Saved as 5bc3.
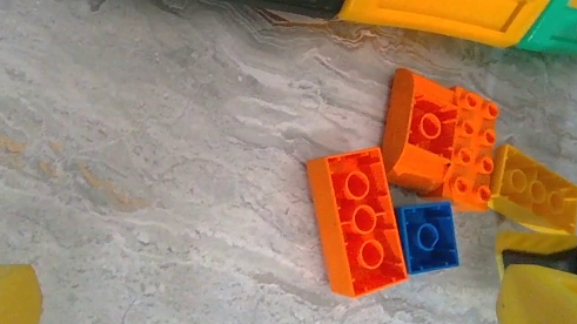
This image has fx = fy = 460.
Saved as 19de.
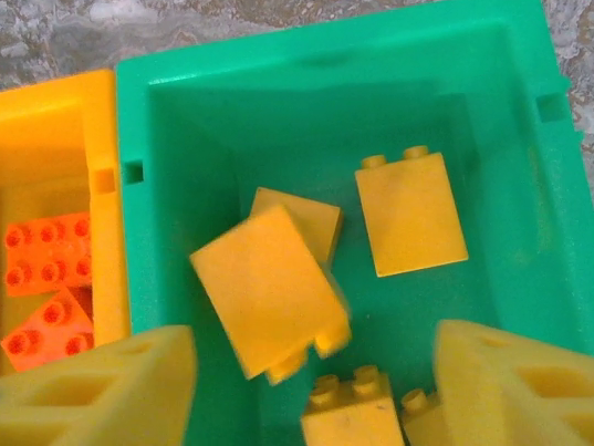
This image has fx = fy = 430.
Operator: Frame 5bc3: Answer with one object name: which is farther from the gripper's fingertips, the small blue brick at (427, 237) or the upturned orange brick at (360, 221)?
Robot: small blue brick
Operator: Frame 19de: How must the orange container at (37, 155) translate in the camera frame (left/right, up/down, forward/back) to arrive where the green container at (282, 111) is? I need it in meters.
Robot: 0.096 to the right; 0.014 up; 0.015 back
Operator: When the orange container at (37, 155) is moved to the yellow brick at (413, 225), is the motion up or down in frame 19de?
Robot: down
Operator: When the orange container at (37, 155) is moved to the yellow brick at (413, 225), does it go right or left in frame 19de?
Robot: right
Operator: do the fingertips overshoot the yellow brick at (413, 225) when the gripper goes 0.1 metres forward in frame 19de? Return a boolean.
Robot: True
